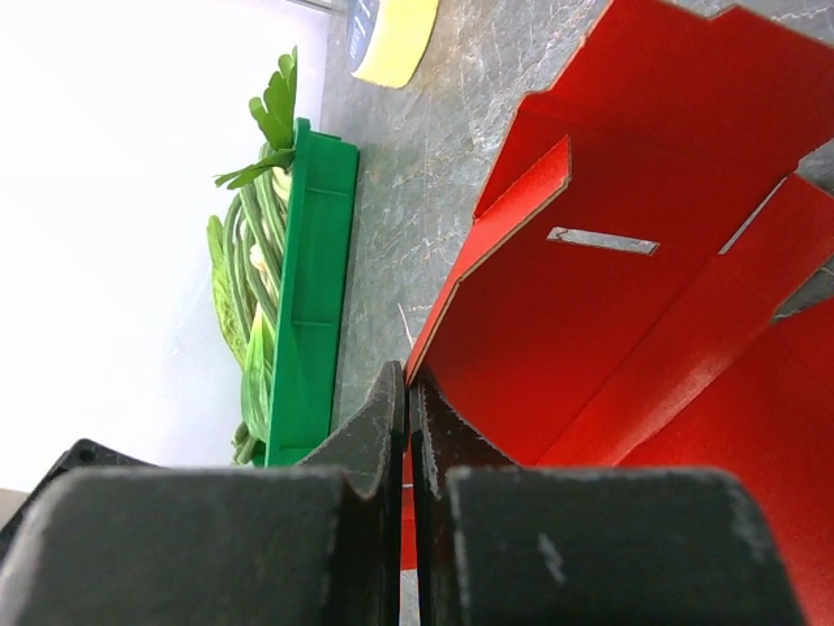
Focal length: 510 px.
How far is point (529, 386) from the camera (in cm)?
16.6
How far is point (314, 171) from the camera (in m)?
0.46
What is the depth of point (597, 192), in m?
0.12
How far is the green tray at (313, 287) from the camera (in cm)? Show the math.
True span ≈ 6.0 cm
Edge pixels: (282, 292), (343, 298)
Span in the image = sqrt((343 - 282)^2 + (298 - 292)^2) = 61 px
Depth = focal length * true span / span in the image = 510 * 6.0 / 61 = 50.2 cm
